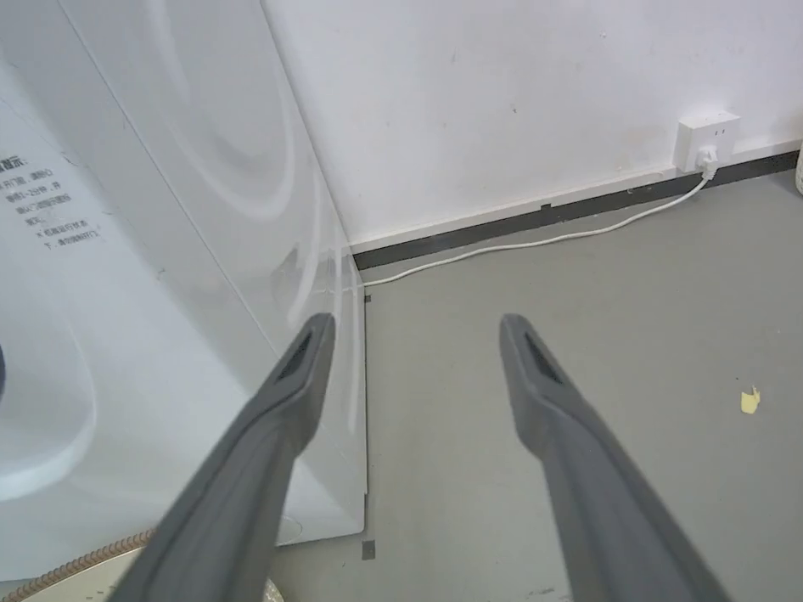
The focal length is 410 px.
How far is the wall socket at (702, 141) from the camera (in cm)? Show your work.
Real size ≈ 10.7 cm
Opposite edges: (677, 138), (734, 146)
Size in the image = sqrt((734 - 677)^2 + (146 - 138)^2) = 58 px
Depth = focal length * real size / size in the image = 410 * 10.7 / 58 = 75.6 cm
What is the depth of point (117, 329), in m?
0.242
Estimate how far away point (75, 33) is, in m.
0.190
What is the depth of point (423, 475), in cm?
54.0
